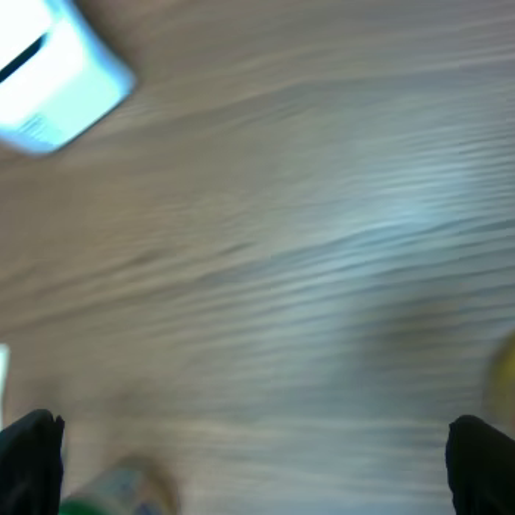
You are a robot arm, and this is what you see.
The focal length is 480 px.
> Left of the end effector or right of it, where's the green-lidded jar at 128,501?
Left
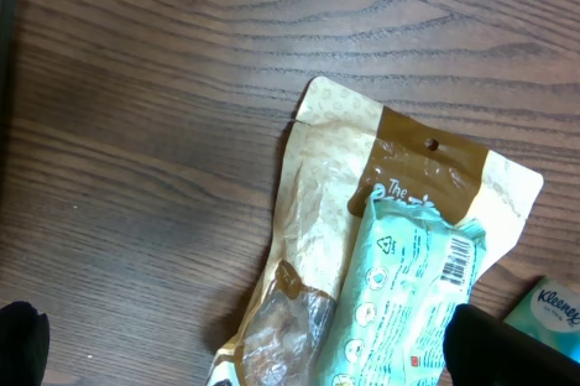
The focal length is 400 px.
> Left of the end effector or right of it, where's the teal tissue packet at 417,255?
Right
